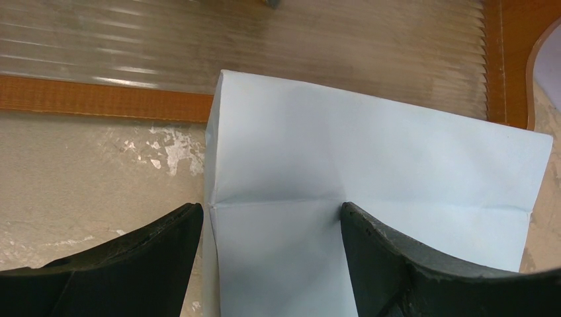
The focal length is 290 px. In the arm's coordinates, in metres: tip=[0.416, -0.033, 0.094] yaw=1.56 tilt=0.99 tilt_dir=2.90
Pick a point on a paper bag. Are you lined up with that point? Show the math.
Paper bag: pixel (316, 146)
Spot straight below the gripper: (270, 207)
Offset right in the picture ≈ 0.019 m
Offset up in the picture ≈ 0.030 m
Picture right, in the arm's axes = (cos(yaw), sin(yaw)) = (cos(1.56), sin(1.56)) = (0.011, 1.000)
Picture up, in the arm's axes = (-sin(yaw), cos(yaw)) = (-1.000, 0.011)
Move = offset right × picture right + offset up × picture up = 0.019 × (0.011, 1.000) + 0.030 × (-1.000, 0.011) = (-0.030, 0.019) m
Target = tip + move = (0.416, -0.033) + (-0.030, 0.019) = (0.386, -0.014) m
Length of the move = √((-0.030)² + 0.019²) = 0.036 m
Lined up (within 0.02 m)? 0.036 ≥ 0.02, so no
